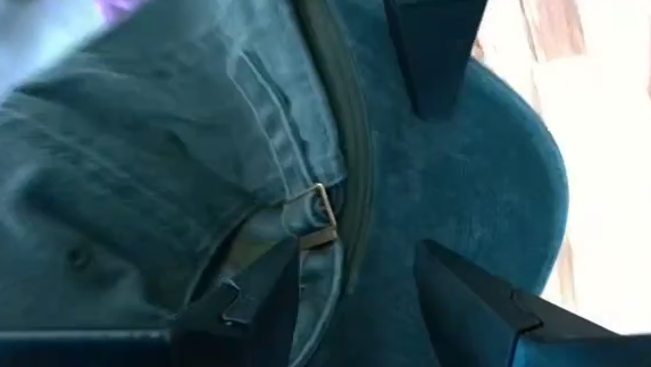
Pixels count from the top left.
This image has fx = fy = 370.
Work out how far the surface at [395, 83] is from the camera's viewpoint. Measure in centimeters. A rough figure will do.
around 12 centimeters

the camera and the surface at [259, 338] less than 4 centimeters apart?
no

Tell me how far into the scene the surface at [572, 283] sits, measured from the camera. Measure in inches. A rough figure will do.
around 10 inches

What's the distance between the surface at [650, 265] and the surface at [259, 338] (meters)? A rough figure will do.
around 0.29 meters

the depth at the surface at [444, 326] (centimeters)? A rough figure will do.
around 8 centimeters

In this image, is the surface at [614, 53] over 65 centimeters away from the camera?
no

